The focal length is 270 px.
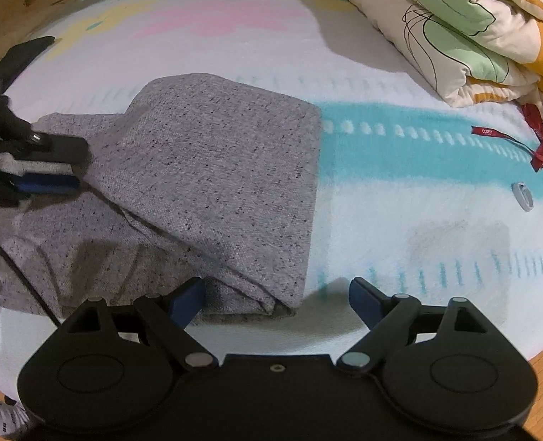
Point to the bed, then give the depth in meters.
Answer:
(400, 214), 0.176 meters

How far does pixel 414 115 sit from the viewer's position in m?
0.229

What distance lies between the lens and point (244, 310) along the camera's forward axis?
135 millimetres

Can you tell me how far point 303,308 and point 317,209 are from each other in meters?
0.066

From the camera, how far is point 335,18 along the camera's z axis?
34.3 centimetres

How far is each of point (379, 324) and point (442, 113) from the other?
27.6cm

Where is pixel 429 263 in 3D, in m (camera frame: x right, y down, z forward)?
(0.110, 0.030, 0.159)

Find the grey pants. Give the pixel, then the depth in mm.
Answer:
(211, 172), 161 mm

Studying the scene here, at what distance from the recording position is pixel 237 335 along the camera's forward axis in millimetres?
138

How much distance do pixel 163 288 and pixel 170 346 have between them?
0.264 feet

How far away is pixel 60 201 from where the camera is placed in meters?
0.168

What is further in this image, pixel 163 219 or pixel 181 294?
pixel 163 219

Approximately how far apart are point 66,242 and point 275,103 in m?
0.190

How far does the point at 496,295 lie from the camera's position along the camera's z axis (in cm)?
14.7

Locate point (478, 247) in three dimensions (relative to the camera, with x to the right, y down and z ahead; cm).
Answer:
(16.7, 2.1, 16.6)

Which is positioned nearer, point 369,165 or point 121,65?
point 369,165

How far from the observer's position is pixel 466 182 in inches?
7.65

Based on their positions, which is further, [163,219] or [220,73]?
[220,73]

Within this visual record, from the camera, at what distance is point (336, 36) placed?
305mm
